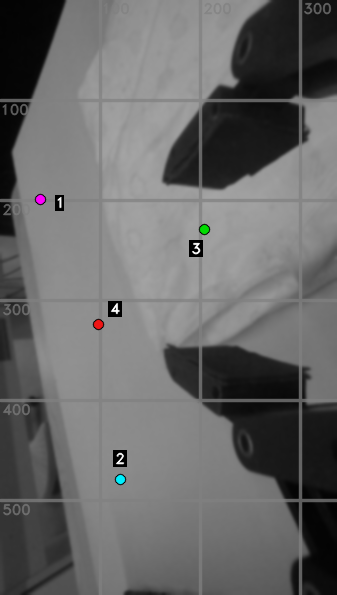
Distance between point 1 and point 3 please About 30.8 cm
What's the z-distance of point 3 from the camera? About 18.2 cm
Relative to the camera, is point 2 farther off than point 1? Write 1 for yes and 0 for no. 0
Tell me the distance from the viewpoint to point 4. About 28.6 cm
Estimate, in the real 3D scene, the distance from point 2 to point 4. About 13.3 cm
